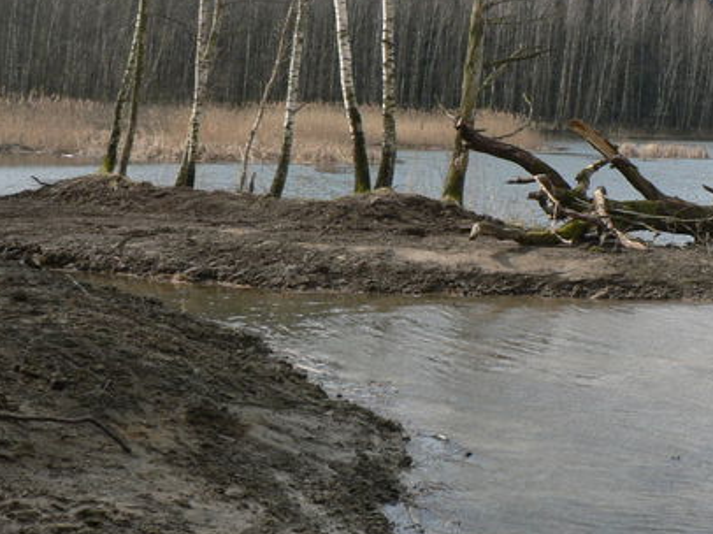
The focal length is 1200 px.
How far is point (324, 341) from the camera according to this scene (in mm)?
9454

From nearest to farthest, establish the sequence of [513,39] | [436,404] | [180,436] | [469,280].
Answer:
[180,436], [436,404], [469,280], [513,39]

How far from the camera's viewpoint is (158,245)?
12.9m

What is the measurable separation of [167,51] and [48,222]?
2168 inches

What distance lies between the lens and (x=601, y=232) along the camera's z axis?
1438 centimetres

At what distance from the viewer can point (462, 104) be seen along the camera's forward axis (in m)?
15.4

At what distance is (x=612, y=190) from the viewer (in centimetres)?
2708

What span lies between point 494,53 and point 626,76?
30.9ft

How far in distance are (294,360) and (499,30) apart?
228 ft

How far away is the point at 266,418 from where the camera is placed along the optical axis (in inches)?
246

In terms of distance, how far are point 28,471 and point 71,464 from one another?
0.22 meters

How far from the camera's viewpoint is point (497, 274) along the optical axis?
12.4 m

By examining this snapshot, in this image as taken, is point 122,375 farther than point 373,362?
No

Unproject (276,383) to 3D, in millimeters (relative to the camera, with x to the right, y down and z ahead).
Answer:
(-465, 683, 7142)

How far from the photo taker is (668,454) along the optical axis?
6526 mm

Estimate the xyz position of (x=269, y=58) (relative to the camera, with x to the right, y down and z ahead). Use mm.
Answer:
(-5065, -12152, 69664)

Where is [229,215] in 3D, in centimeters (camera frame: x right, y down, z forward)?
(-155, -64, 1470)

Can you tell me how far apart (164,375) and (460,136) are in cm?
886

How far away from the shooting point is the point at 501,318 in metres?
10.8

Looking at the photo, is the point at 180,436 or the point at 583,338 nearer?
the point at 180,436

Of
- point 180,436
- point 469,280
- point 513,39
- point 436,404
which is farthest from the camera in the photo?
point 513,39

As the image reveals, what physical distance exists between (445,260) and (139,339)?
230 inches

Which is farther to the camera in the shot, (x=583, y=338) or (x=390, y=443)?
(x=583, y=338)
